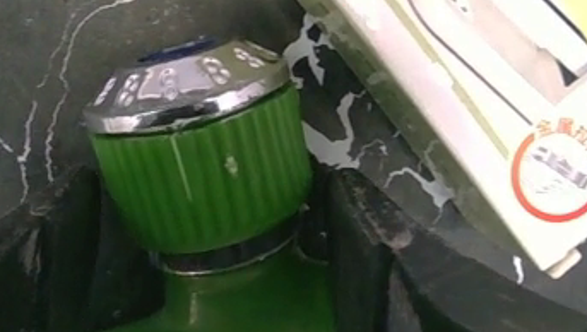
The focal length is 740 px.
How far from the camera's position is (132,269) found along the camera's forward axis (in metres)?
0.159

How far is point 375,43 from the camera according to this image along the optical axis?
0.404 ft

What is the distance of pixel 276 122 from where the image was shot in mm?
126

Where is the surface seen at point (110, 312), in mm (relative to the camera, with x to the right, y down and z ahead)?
(-39, 31, 160)

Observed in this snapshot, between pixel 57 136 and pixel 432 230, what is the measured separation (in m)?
0.083

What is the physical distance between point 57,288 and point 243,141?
37mm

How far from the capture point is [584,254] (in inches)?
6.73

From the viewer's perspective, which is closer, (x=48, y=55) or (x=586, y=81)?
(x=586, y=81)

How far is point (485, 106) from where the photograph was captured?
12.6 centimetres

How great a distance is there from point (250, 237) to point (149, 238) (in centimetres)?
1.8

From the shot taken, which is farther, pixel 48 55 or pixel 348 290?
pixel 48 55

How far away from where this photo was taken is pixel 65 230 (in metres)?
0.115

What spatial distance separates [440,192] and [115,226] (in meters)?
0.071

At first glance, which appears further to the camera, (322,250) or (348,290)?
(322,250)

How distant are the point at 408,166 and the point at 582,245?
43 mm

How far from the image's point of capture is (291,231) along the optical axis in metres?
0.136

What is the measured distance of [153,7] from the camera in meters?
0.153

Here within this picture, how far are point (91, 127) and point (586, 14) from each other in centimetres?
8.7

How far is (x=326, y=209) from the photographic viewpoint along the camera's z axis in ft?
0.457

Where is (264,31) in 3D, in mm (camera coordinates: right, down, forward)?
(-6, -29, 156)

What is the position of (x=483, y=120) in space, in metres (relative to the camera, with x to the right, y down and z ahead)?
(0.032, -0.008, 0.127)
